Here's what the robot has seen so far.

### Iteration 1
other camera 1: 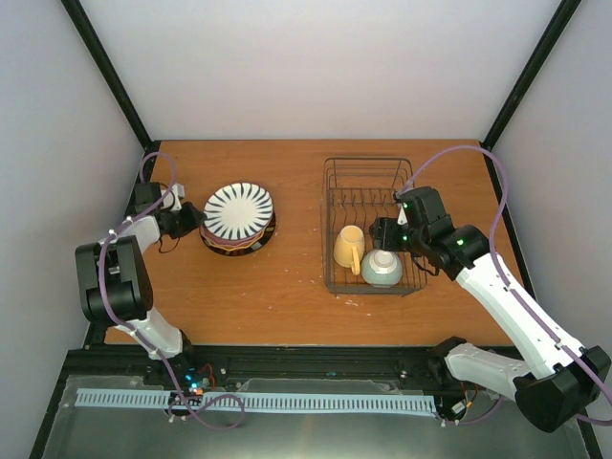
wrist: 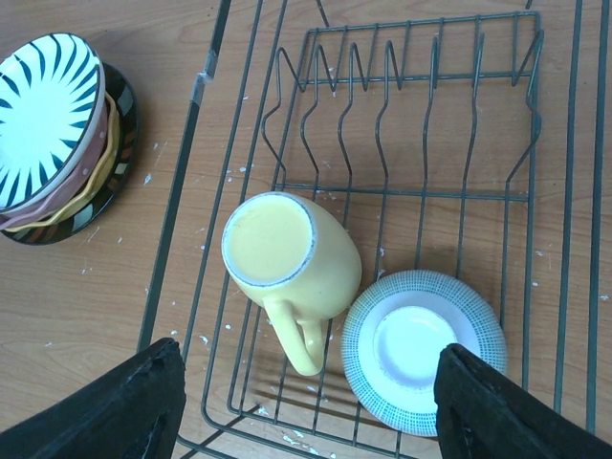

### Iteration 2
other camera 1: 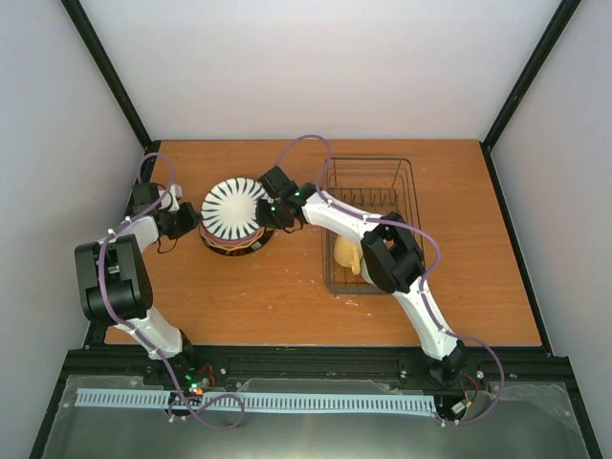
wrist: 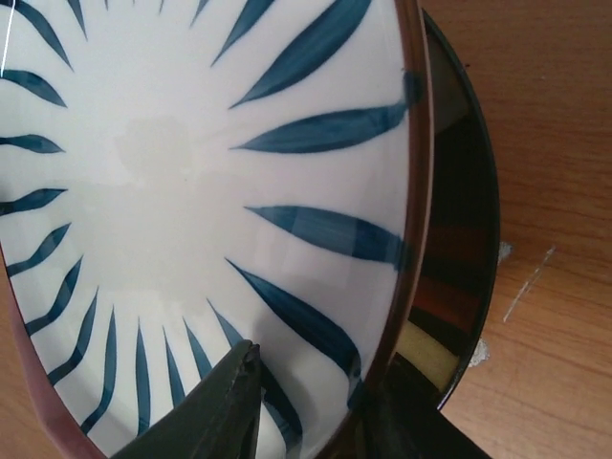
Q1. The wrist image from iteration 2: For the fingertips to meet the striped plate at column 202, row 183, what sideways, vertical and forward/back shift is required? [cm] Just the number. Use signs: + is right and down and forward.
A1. [-3.2, -3.4, 3.2]

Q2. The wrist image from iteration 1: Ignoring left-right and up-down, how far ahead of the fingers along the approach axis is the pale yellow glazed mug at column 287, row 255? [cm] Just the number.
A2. 10.4

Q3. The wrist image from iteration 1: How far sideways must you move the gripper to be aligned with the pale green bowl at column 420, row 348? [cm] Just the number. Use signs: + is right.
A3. 6.3

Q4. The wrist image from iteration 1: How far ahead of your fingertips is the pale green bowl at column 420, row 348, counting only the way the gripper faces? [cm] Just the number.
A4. 8.8

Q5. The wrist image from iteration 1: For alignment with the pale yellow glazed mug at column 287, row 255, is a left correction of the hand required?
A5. yes

